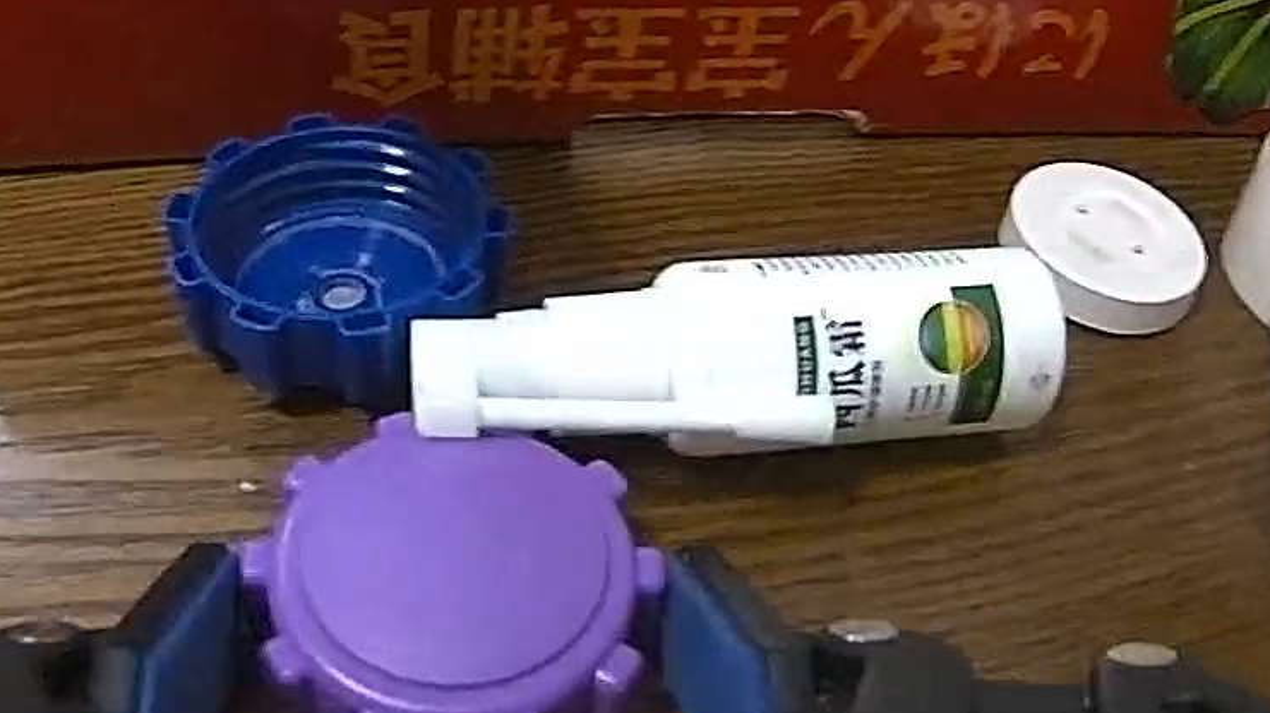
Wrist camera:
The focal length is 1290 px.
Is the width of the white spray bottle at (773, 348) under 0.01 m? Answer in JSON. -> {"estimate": false}
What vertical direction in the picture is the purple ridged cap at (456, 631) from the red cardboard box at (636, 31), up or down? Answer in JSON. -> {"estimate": "down"}
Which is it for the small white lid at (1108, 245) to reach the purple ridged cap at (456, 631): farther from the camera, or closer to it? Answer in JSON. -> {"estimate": "closer"}
